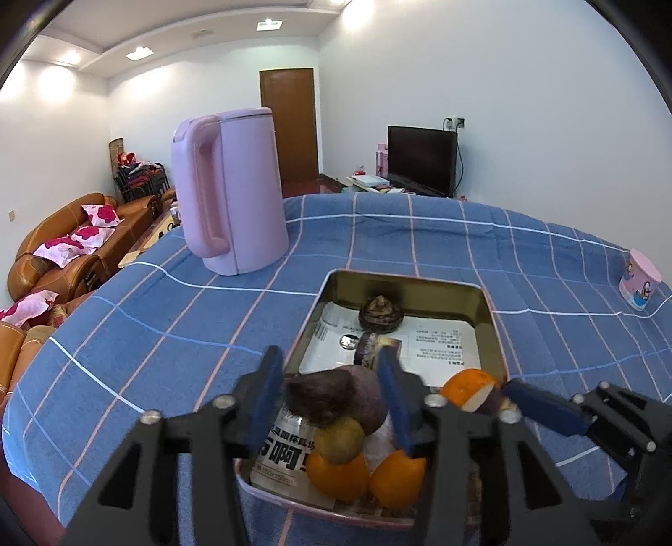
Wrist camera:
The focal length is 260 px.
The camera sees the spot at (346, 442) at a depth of 10.5cm.
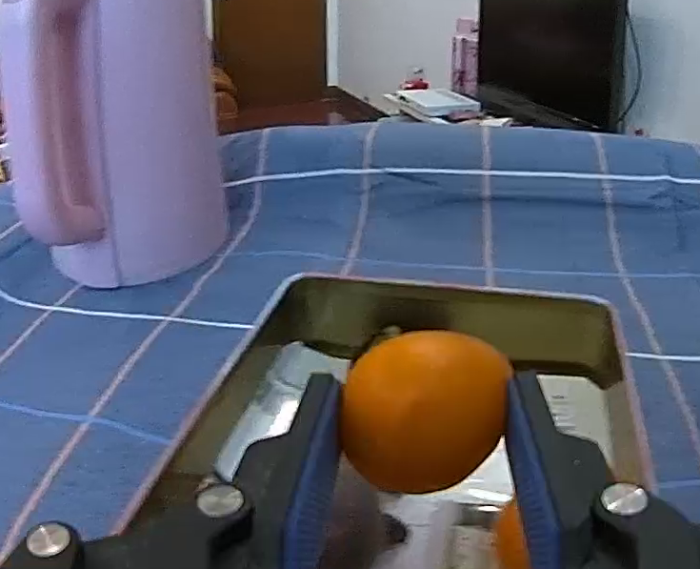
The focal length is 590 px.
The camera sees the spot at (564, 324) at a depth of 25.0cm.
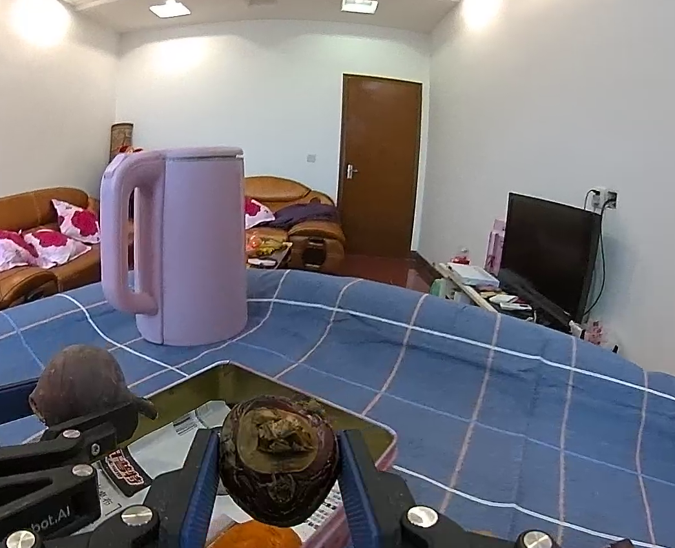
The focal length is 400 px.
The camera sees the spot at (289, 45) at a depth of 387.8cm.
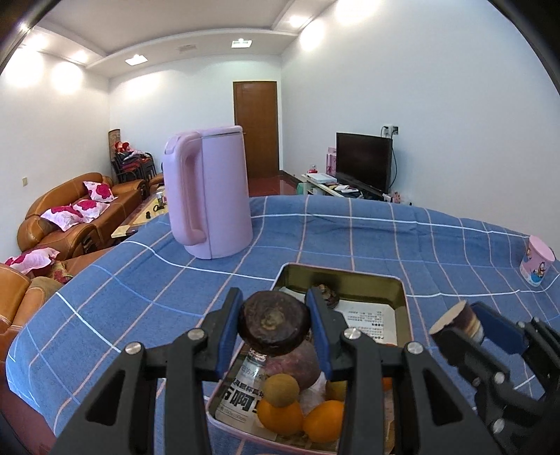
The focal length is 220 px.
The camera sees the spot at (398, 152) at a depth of 139.0cm.
